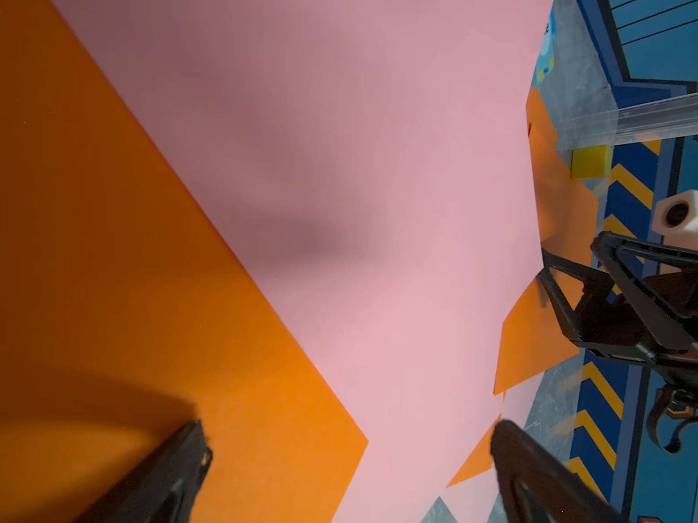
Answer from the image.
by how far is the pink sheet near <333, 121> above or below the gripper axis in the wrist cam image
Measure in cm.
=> 8.2 up
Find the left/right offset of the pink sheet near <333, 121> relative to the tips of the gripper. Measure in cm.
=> 0.6 to the left
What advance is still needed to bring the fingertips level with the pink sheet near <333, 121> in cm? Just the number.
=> 6.2
